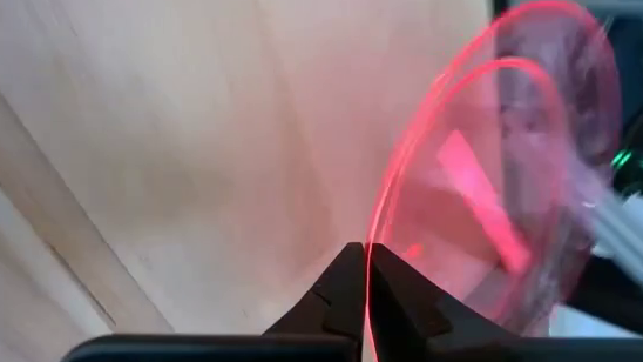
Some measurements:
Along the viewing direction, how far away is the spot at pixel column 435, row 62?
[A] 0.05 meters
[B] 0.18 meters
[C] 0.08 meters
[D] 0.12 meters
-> [B] 0.18 meters
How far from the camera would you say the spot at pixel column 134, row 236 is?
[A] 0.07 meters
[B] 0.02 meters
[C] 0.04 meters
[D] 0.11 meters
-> [D] 0.11 meters
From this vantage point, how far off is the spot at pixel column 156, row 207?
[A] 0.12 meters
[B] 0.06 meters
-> [A] 0.12 meters
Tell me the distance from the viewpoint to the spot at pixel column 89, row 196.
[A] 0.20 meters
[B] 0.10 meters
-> [B] 0.10 meters
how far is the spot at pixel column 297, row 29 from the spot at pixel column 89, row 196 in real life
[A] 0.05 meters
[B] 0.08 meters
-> [B] 0.08 meters
